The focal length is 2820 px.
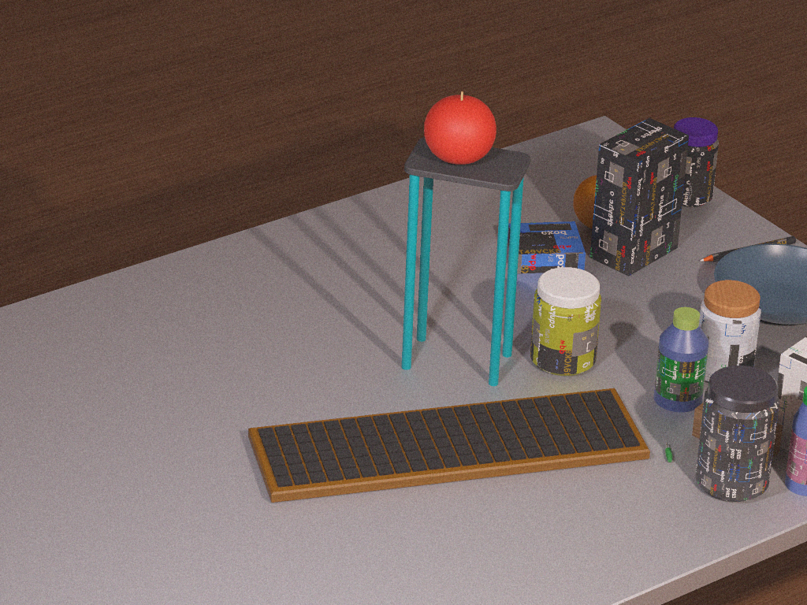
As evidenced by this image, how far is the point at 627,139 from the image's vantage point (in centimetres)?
347.5

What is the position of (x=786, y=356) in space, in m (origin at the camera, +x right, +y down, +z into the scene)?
(0.427, 0.060, 3.149)

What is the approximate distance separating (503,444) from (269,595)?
0.369 metres

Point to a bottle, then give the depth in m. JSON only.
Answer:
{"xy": [682, 363], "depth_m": 3.227}

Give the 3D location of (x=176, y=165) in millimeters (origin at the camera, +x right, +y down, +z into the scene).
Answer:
(-403, -245, 5021)

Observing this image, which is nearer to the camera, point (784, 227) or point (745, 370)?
point (745, 370)

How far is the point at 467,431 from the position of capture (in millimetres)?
3184

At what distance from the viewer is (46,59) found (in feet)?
17.553

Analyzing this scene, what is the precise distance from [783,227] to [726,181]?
17.8 centimetres

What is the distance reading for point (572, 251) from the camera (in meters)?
3.508

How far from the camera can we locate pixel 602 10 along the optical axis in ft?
18.425

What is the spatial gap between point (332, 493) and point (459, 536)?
15.4cm

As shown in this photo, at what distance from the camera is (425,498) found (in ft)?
10.173

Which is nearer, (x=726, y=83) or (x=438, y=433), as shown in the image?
(x=438, y=433)

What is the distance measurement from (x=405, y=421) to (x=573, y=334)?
0.234 meters

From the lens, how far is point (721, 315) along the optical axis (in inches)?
128.39

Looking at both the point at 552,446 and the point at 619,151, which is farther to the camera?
the point at 619,151

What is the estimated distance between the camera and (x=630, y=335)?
3.399m
